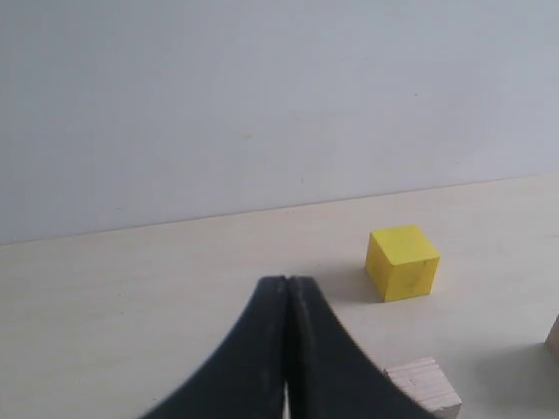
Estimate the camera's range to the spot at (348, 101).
63.9 cm.
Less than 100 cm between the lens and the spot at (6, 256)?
Yes.
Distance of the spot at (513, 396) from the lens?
49.2 cm.
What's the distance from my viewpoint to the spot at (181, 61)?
55.4 cm.
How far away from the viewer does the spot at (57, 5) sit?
49.1 cm.
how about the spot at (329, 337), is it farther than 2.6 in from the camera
Yes.
